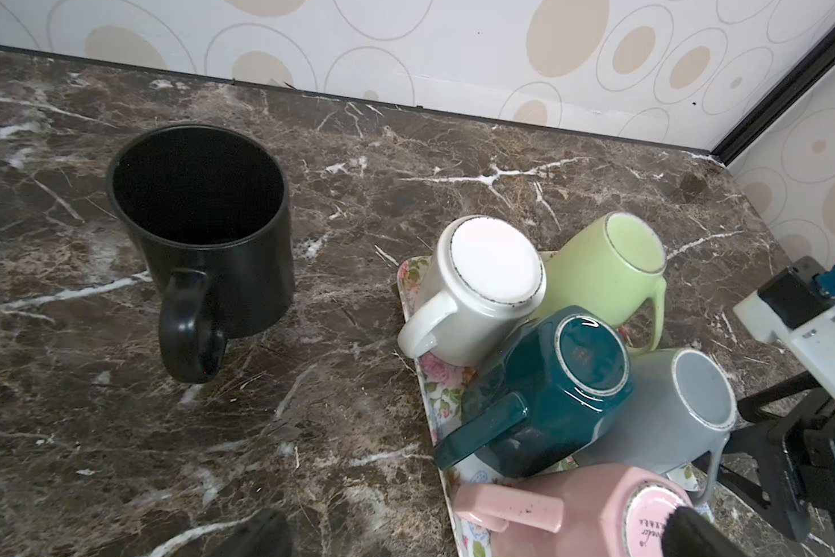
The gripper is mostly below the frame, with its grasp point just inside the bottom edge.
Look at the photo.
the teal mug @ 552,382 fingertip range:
11.5 centimetres
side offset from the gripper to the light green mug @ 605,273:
right 10.1 centimetres
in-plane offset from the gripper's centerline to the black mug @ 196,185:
left 16.8 centimetres and up 4.9 centimetres
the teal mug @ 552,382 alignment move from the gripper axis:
right 4.3 centimetres and down 3.1 centimetres
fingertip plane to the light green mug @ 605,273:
20.3 centimetres
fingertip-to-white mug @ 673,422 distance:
19.2 centimetres
